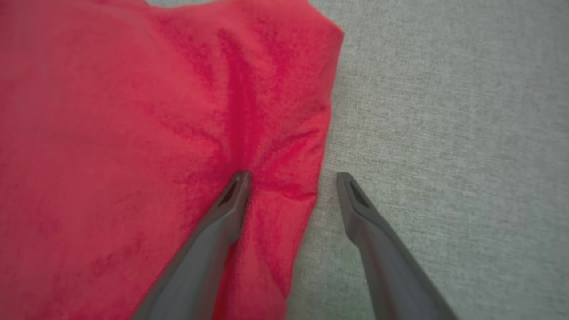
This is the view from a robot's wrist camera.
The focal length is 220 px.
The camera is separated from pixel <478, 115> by 10.6 cm.
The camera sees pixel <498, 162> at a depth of 9.9 cm.
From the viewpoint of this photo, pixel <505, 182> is 9.7 cm away.
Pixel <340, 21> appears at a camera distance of 12.8 cm.
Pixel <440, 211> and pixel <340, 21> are 11.5 cm apart.
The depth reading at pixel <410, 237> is 9.4 cm.
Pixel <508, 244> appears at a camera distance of 9.0 cm.
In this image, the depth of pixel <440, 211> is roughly 9.6 cm.
